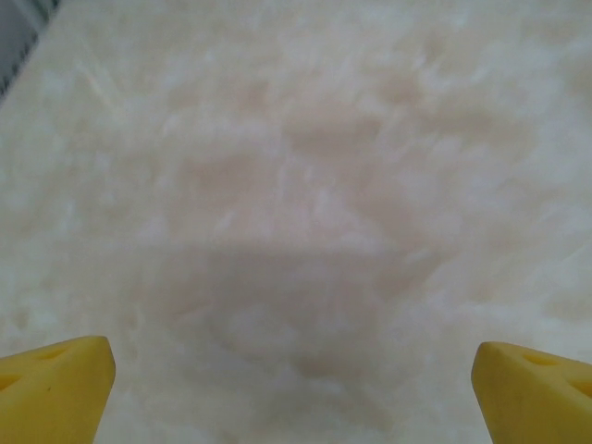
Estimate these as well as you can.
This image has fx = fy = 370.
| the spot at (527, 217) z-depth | 8 inches. |
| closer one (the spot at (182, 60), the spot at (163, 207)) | The spot at (163, 207). |
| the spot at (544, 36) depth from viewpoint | 11 inches. |
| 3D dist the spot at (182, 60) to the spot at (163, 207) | 6 inches. |
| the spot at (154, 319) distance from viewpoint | 8 inches. |
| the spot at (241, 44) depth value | 13 inches. |
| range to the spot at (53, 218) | 10 inches. |
